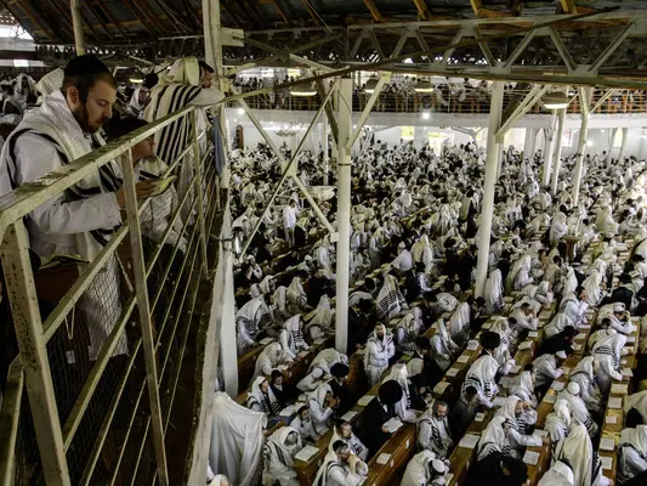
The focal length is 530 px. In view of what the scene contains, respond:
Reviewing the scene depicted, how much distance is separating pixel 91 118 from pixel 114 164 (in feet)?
1.13

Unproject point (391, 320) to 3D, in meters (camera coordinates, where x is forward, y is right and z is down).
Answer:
(10.97, 1.40, 1.59)

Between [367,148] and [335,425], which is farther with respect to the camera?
[367,148]

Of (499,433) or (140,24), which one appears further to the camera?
(140,24)

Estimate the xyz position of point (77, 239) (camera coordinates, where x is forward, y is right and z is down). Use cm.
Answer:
(212, -97, -1)

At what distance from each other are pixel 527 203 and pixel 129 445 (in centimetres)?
1970

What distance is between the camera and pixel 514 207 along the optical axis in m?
17.8

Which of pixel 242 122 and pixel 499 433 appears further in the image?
pixel 242 122

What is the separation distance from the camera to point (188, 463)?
229 centimetres

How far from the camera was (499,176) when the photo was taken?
23.6 m

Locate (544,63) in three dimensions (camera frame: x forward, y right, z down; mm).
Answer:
(8255, 3447, -2793)

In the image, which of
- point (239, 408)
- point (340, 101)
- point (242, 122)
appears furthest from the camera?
point (242, 122)

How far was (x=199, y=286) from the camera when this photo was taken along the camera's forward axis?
401 centimetres

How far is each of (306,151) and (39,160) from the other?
31669mm

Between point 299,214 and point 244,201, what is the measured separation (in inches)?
112

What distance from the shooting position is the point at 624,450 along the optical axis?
699 centimetres

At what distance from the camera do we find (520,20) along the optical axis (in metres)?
5.93

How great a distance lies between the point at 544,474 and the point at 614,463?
1.09 m

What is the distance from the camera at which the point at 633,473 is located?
22.8 ft

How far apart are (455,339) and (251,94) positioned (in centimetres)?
742

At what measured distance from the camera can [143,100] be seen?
5972 millimetres

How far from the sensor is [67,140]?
84.0 inches

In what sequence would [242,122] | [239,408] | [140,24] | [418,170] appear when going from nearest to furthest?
1. [239,408]
2. [140,24]
3. [418,170]
4. [242,122]
